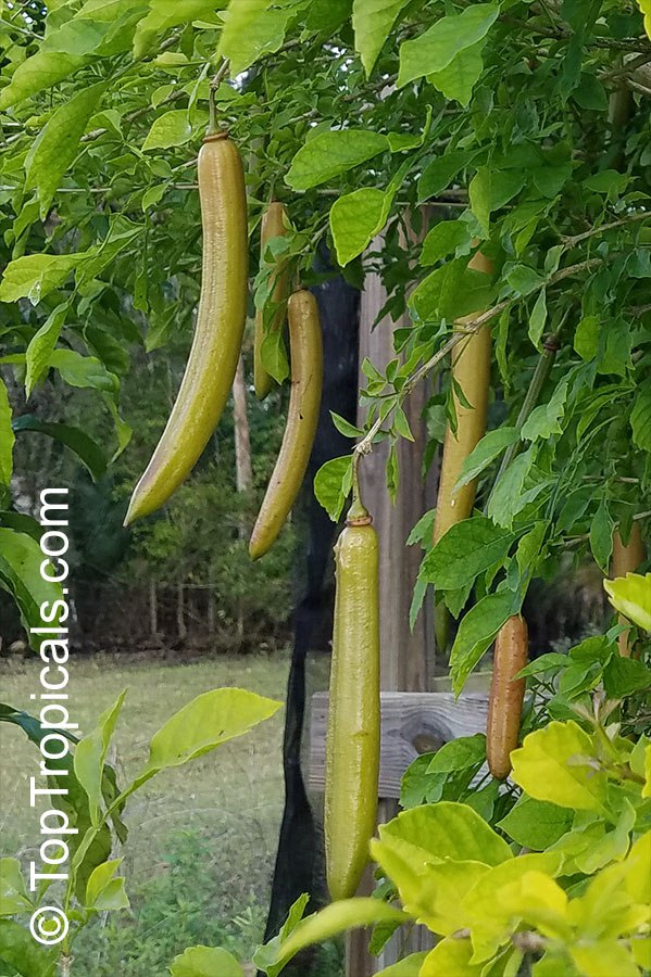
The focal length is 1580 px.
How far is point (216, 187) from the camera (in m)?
1.13
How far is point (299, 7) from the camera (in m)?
0.96
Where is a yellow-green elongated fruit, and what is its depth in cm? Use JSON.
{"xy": [353, 709], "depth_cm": 111.6}
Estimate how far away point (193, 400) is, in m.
1.11
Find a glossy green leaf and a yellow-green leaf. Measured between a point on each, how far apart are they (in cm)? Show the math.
Glossy green leaf: pixel (205, 726), depth ≈ 99.4 cm
Yellow-green leaf: pixel (560, 768), depth ≈ 84.0 cm
Offset across the image ≈ 19.9 cm
Depth offset = 99.4 - 84.0 = 15.4 cm
Straight-line distance = √(offset across the image² + depth offset²) = √(19.9² + 15.4²) = 25.2 cm
